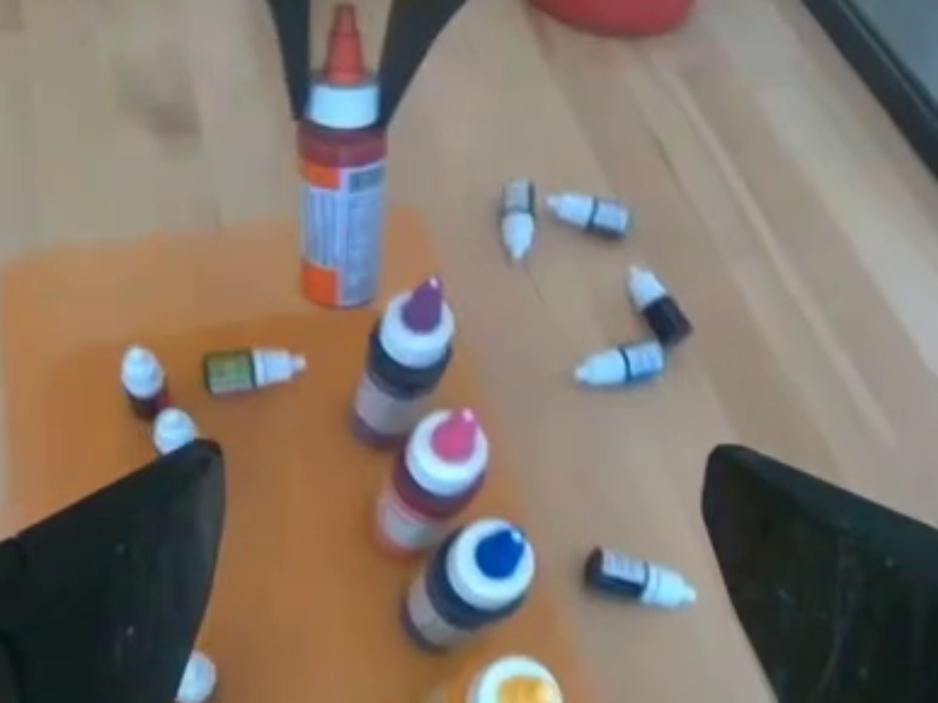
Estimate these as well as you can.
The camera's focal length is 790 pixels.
Prompt: Which of the gripper's sides, left or right, faces away from the small white-capped bottle near x=621, y=367 from the wrist camera's view?
Response: left

Prompt: If the small white-capped bottle near x=621, y=367 must leave the photo by the nearest side, which way does it travel, left or right?
Response: right

